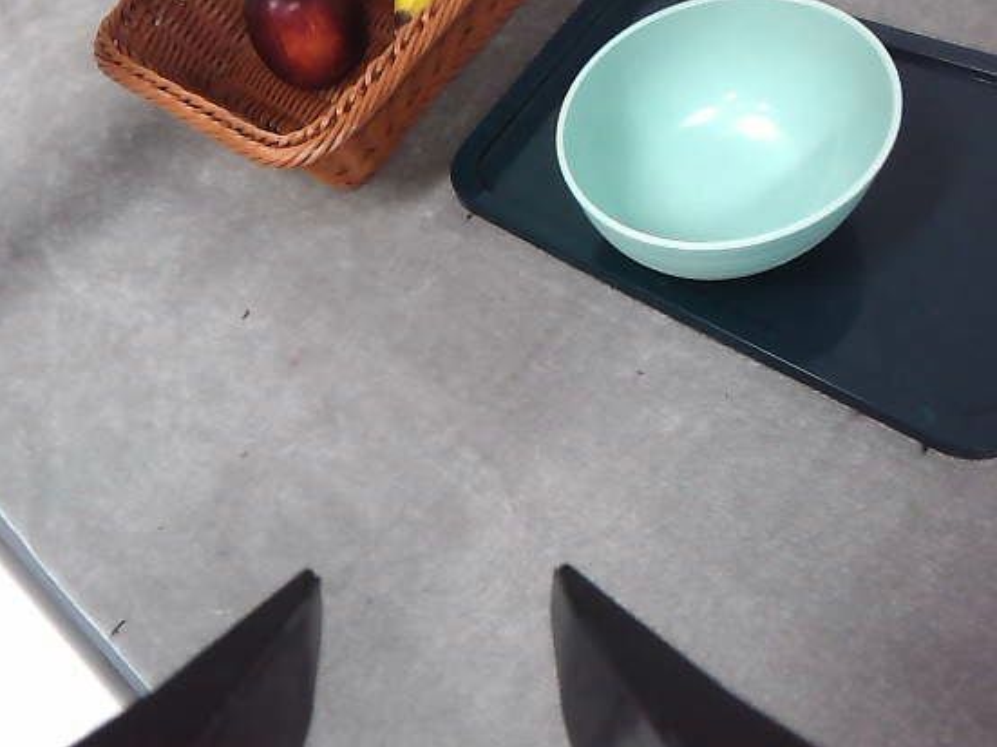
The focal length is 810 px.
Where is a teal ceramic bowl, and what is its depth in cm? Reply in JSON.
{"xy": [726, 131], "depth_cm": 36.0}
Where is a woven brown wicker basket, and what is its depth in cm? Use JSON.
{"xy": [174, 44], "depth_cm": 47.7}
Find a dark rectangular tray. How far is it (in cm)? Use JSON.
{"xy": [882, 319], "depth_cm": 30.9}
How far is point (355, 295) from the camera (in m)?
0.398
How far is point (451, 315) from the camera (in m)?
0.375
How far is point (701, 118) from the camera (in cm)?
36.1
